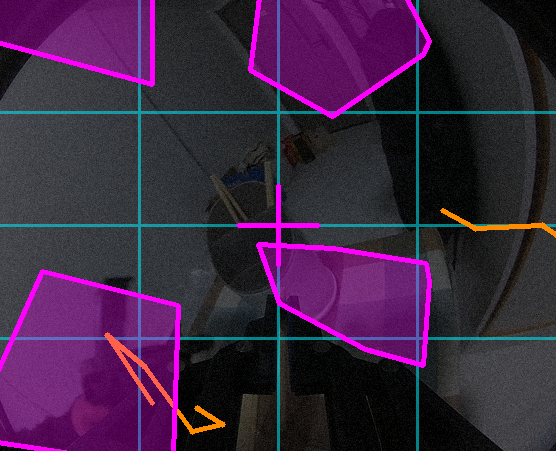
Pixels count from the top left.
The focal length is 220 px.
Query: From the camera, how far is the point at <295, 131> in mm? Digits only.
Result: 2433
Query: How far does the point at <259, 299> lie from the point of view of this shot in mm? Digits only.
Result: 229
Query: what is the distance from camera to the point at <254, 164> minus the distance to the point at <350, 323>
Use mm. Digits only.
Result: 1235
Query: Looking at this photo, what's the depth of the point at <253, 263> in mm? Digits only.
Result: 282
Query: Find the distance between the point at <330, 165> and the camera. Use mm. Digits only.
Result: 1657
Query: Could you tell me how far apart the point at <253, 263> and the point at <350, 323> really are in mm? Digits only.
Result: 145
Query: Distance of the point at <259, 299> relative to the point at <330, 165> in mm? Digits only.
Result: 1588
